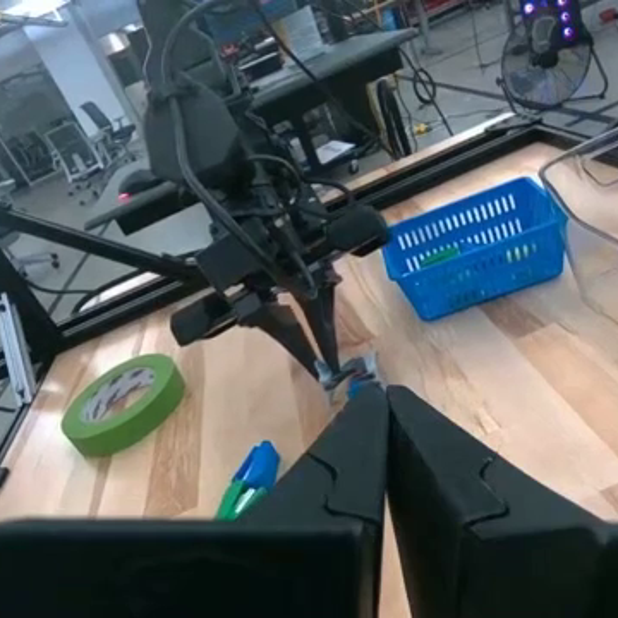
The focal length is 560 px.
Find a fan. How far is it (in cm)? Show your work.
Position in the image: (550, 45)
Edges: (503, 55), (596, 55)
Apparent size = 596 - 503 = 93 px
Real size: about 57.1 cm
Depth = focal length * real size / apparent size = 560 * 57.1 / 93 = 343.8 cm
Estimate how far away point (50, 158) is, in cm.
438.9
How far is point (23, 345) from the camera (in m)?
0.705
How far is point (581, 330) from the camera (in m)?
0.391
